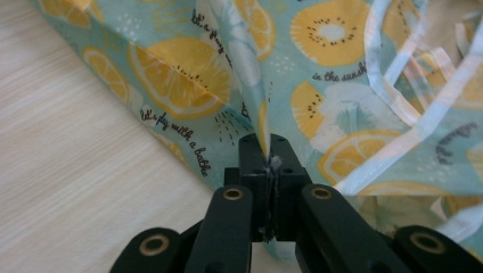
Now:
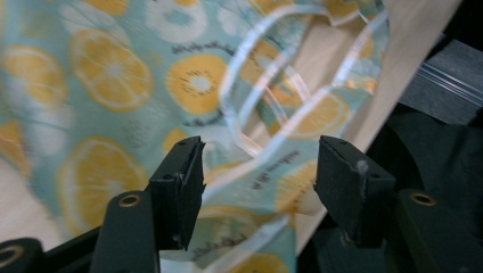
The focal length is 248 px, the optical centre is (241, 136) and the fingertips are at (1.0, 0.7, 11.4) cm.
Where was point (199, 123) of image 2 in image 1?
[333, 77]
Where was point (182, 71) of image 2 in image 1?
[309, 19]
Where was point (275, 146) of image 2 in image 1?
[440, 115]
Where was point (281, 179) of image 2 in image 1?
[472, 155]
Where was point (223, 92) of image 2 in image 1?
[367, 41]
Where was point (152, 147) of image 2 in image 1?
[278, 104]
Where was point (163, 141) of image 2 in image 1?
[290, 97]
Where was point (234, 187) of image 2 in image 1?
[411, 160]
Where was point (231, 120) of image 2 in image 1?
[377, 78]
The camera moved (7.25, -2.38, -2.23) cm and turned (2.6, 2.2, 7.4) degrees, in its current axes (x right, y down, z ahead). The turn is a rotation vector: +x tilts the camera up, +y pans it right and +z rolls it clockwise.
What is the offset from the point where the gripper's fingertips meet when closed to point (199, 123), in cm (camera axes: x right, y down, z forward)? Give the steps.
Match in image 1: (333, 77)
Lens distortion: small
Corrected for the turn = (333, 77) rotated by (-2.6, -2.2, -7.4) degrees = (314, 79)
Parallax in x = 314 - 199 = 115 px
Pixels from centre = 314 - 241 = 73 px
Depth = (focal length · move right - pixels from centre · move ahead) / parallax = (248 · 7.25 - 73 · (-2.23)) / 115 = (1798 - (-162.79)) / 115 = 1960.79 / 115 = 17.1 cm
Right of the camera = (x - centre x) · depth / focal length = (199 - 241) · 17.1 / 248 = -2.9 cm
Down from the camera = (y - centre y) · depth / focal length = (123 - 136) · 17.1 / 248 = -0.9 cm
From the fingertips = (right, down, depth) - fingertips = (-2.9, -0.9, 17.1) - (1.0, 0.7, 11.4) = (-3.9, -1.6, 5.7) cm
Between the fingers? no
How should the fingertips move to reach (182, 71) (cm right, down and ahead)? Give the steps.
Match in image 1: (309, 19)
Lens distortion: small
Corrected for the turn = (309, 19) rotated by (-2.6, -2.2, -7.4) degrees = (283, 26)
Parallax in x = 283 - 182 = 101 px
Pixels from centre = 283 - 241 = 42 px
Depth = (focal length · move right - pixels from centre · move ahead) / parallax = (248 · 7.25 - 42 · (-2.23)) / 101 = (1798 - (-93.66)) / 101 = 1891.66 / 101 = 18.7 cm
Right of the camera = (x - centre x) · depth / focal length = (182 - 241) · 18.7 / 248 = -4.4 cm
Down from the camera = (y - centre y) · depth / focal length = (71 - 136) · 18.7 / 248 = -4.9 cm
From the fingertips = (right, down, depth) - fingertips = (-4.4, -4.9, 18.7) - (1.0, 0.7, 11.4) = (-5.4, -5.6, 7.3) cm
Between the fingers? no
